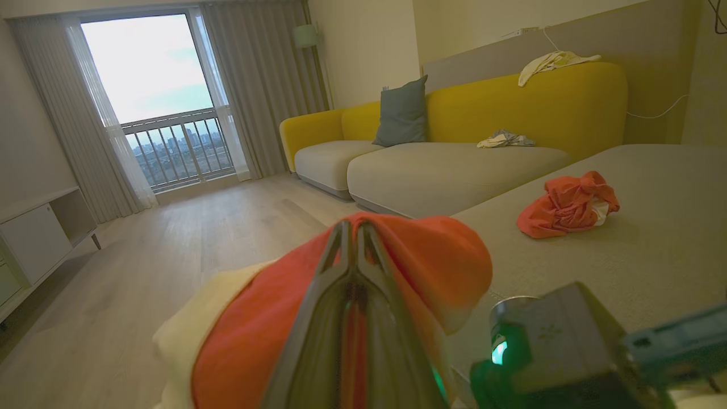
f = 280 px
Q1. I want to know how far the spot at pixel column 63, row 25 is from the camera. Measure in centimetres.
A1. 230cm

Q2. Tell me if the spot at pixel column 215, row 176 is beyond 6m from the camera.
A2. No

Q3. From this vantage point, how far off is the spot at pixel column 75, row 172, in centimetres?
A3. 255cm

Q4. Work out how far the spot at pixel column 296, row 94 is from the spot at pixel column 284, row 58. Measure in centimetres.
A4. 43cm

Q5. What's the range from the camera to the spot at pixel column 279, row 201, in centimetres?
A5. 237cm

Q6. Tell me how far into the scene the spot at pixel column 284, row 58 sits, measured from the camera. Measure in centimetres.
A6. 334cm

